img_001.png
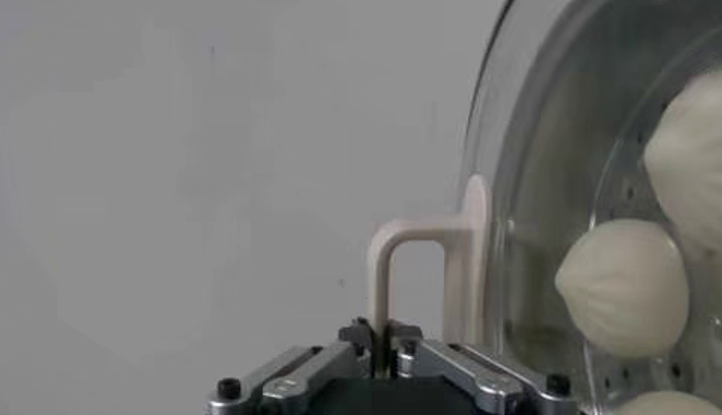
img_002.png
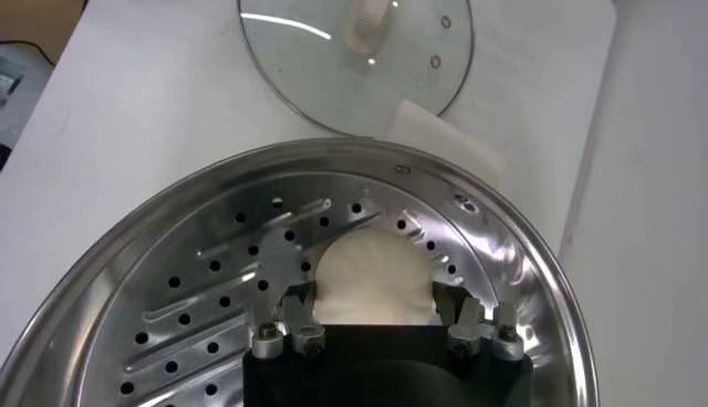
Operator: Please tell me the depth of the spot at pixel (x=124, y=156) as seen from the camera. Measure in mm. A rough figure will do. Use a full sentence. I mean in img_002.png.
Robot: The camera sees the spot at pixel (x=124, y=156) at a depth of 342 mm.
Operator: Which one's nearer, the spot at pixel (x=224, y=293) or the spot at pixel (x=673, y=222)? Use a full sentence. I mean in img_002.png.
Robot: Looking at the spot at pixel (x=224, y=293) and the spot at pixel (x=673, y=222), the camera sits closer to the spot at pixel (x=224, y=293).
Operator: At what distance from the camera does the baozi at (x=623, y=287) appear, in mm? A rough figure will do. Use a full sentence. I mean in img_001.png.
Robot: The baozi at (x=623, y=287) lies at roughly 252 mm from the camera.
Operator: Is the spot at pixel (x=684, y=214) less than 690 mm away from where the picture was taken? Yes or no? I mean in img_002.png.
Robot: yes
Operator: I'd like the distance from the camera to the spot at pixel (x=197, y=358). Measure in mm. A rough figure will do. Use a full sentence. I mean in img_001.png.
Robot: The spot at pixel (x=197, y=358) is at a depth of 522 mm.
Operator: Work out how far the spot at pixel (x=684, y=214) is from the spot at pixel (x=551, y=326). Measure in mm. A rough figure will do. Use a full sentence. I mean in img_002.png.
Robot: In the real scene, the spot at pixel (x=684, y=214) and the spot at pixel (x=551, y=326) are separated by 249 mm, point to point.
